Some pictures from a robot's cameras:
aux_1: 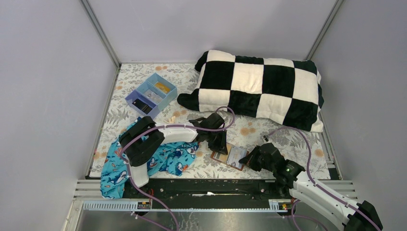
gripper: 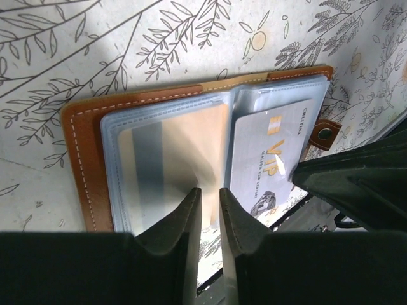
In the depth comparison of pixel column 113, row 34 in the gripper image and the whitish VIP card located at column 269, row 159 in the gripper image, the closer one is pixel column 113, row 34 in the gripper image.
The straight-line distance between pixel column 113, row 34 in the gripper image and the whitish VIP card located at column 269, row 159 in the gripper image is 11.0 centimetres.
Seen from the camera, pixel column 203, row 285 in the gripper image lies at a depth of 23.1 centimetres.
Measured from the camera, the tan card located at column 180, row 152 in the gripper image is 12.9 centimetres away.
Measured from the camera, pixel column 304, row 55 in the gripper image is 15.7 centimetres away.
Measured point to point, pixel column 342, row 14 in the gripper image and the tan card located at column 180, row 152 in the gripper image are 12.8 centimetres apart.
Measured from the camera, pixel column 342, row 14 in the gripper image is 15.8 centimetres away.
